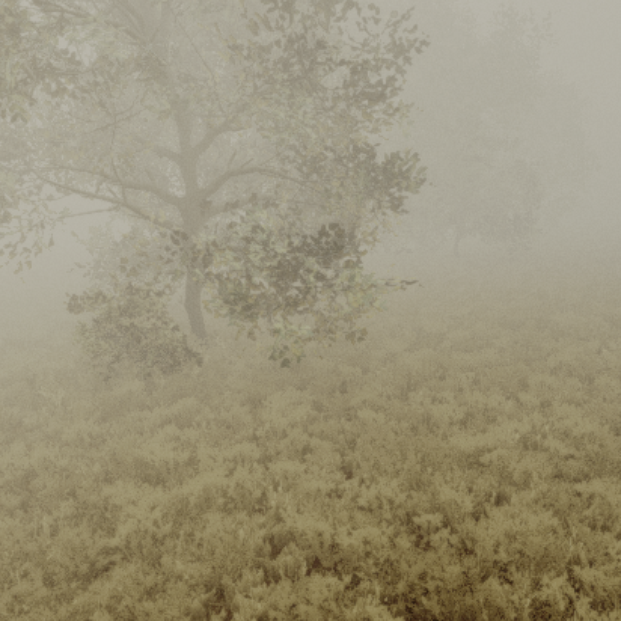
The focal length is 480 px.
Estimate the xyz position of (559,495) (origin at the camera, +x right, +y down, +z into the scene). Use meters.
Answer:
(3.16, 2.34, 5.64)

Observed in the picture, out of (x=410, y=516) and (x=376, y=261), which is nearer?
(x=410, y=516)

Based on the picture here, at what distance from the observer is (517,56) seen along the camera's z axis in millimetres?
28235

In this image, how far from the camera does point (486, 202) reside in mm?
33017

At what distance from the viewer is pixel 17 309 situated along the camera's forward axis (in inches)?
864

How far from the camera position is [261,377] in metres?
10.9

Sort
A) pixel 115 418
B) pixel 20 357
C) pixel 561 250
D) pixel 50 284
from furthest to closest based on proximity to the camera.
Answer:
1. pixel 561 250
2. pixel 50 284
3. pixel 20 357
4. pixel 115 418

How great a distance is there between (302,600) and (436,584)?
1351 millimetres

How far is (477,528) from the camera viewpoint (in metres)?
5.01

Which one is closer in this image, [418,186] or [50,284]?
[418,186]

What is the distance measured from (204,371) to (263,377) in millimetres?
2083

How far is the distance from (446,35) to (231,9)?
766 inches

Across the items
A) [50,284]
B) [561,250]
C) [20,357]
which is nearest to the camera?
[20,357]

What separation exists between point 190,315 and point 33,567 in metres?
9.36

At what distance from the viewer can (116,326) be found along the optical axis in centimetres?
1192

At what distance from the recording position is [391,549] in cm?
531

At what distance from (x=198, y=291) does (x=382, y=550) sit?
34.0 ft

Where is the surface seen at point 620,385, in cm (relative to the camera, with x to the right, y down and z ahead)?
(646, 155, 931)

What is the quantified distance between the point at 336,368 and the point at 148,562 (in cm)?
648

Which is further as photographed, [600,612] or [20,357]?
[20,357]

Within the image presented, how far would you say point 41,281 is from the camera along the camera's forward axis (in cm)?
3025

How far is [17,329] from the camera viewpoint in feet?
59.2

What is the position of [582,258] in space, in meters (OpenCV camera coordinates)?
(17.30, -3.27, 29.14)
